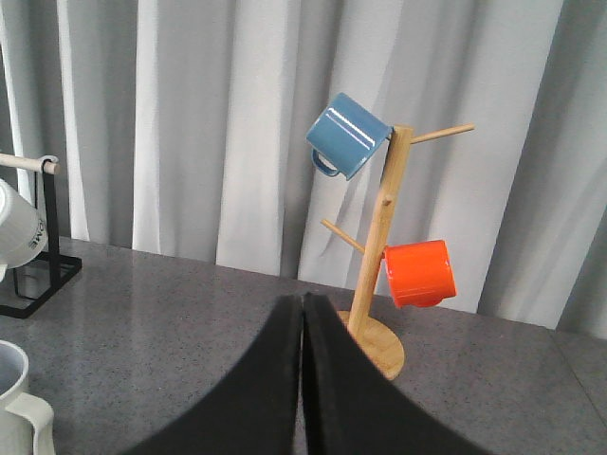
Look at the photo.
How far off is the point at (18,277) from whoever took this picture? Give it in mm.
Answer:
620 millimeters.
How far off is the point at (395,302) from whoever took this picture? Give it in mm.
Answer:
524 millimeters.
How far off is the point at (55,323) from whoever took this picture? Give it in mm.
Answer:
562 millimeters.
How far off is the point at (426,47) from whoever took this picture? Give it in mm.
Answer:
589 millimeters.
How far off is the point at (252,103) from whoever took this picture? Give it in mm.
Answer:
640 millimeters.
